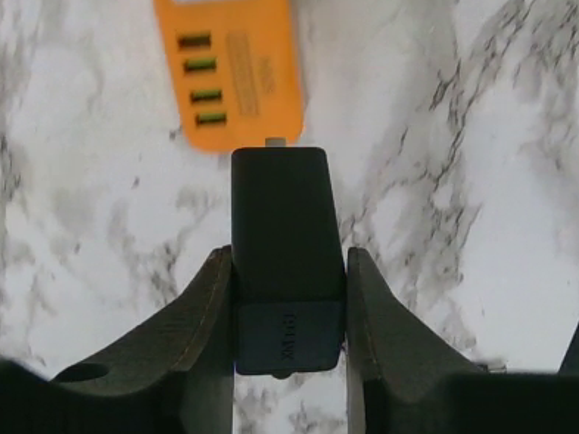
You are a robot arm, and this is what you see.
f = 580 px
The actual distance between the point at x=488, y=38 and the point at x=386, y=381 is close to 20.5 centimeters.
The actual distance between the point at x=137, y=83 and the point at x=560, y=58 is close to 18.5 centimeters.
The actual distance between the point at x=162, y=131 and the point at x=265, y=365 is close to 16.0 centimeters.
